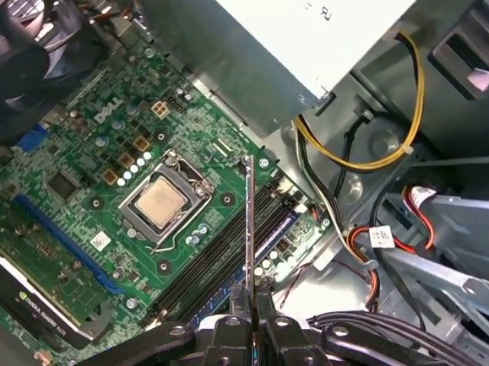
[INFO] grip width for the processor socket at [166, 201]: 0.067 m
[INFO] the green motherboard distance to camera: 0.271 m
